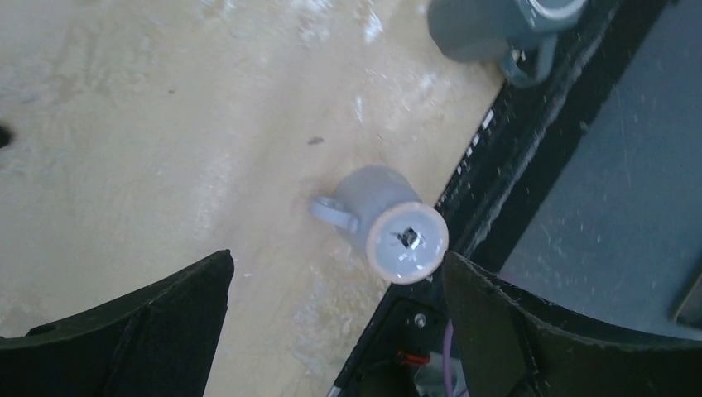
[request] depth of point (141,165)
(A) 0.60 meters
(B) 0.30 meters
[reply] (B)
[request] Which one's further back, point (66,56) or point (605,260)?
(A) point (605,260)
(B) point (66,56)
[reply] (A)
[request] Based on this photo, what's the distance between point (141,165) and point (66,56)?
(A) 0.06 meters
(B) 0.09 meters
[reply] (B)
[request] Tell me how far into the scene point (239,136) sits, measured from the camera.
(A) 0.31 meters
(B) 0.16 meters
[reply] (A)
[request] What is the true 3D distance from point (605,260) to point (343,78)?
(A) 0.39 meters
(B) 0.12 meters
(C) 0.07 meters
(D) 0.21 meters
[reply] (A)
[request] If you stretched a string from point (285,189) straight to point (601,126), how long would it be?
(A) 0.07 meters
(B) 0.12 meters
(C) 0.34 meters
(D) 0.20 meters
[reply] (C)
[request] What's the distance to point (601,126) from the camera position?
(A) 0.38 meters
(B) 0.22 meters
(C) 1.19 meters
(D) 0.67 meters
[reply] (A)
